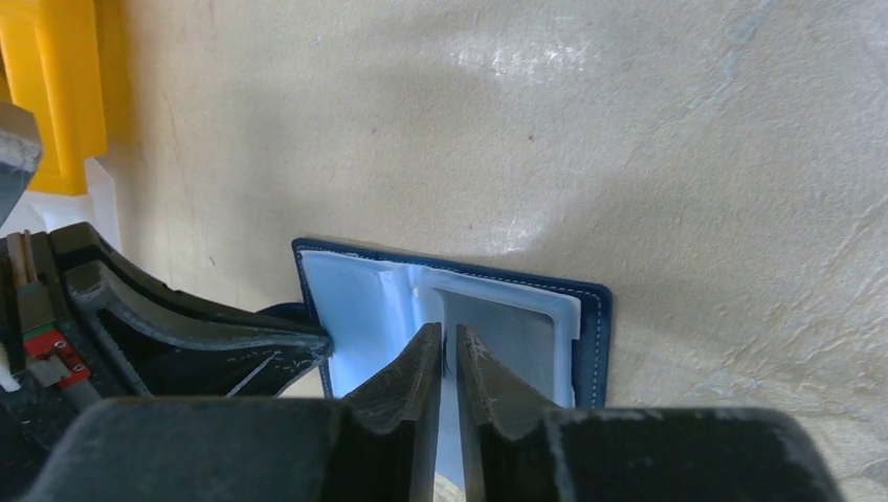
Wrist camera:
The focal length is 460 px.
Distance, please: fingertips to the credit cards at [502, 337].
Options: 0.6 inches | 1.4 inches
=> 1.4 inches
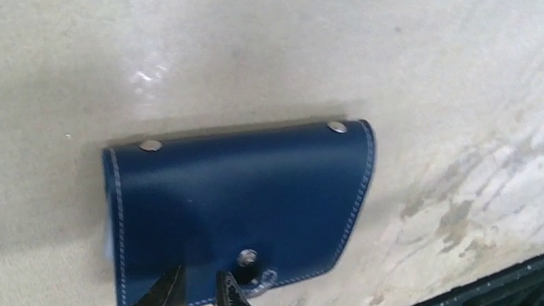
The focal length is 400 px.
Distance, please: fingertips to the holder at [240, 203].
Options: 2.1 inches | 0.7 inches | 1.2 inches
=> 1.2 inches
